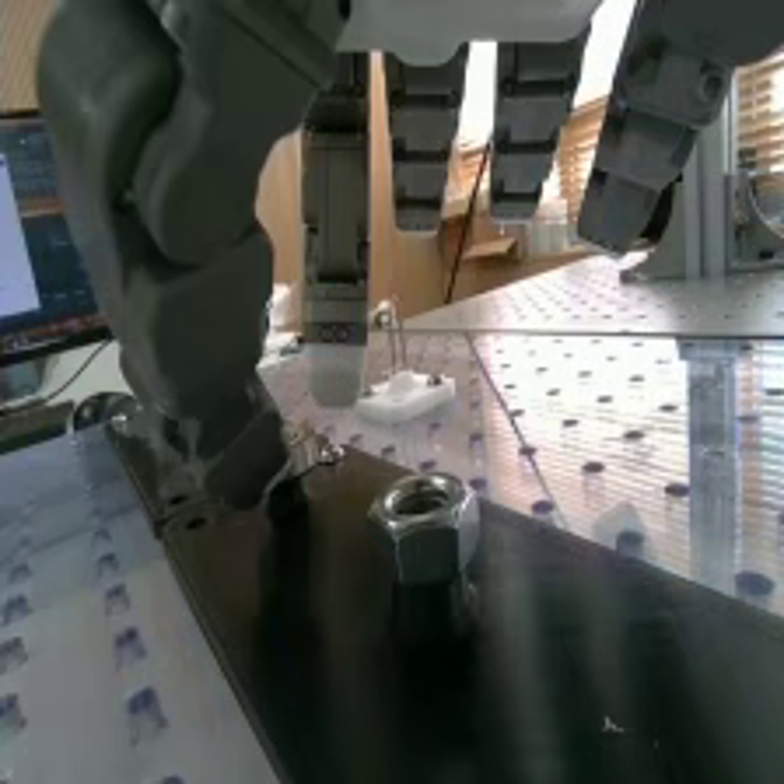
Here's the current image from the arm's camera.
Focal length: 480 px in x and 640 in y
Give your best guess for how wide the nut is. About 19 mm
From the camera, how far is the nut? About 82 mm
